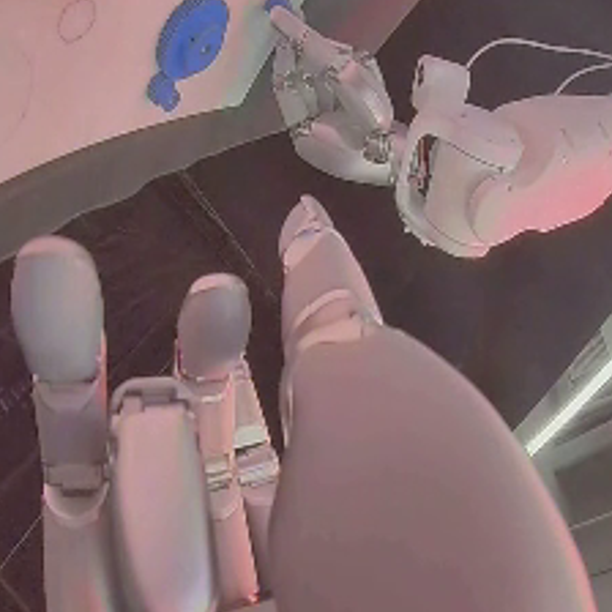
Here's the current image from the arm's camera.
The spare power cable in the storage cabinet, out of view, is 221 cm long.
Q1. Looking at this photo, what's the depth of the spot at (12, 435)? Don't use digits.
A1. Fifty-six centimetres

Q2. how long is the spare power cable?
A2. 221 cm

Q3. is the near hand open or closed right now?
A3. looks open

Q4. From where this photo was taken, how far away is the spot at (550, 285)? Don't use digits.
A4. One hundred twelve centimetres

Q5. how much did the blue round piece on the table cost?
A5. can't tell from the photo

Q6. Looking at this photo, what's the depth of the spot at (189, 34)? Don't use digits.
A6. Twenty-four centimetres

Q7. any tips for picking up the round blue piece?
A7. Pinch it gently by its outer edge, keeping the fingertips clear of the table surface.

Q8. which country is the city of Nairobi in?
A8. Kenya

